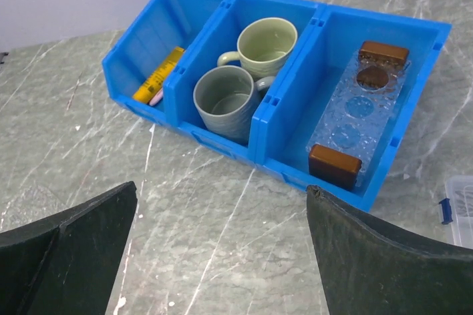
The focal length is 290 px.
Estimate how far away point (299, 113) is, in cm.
44.7
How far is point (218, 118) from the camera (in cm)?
40.4
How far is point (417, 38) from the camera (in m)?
0.365
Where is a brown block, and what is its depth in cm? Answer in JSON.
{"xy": [333, 166], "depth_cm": 33.9}
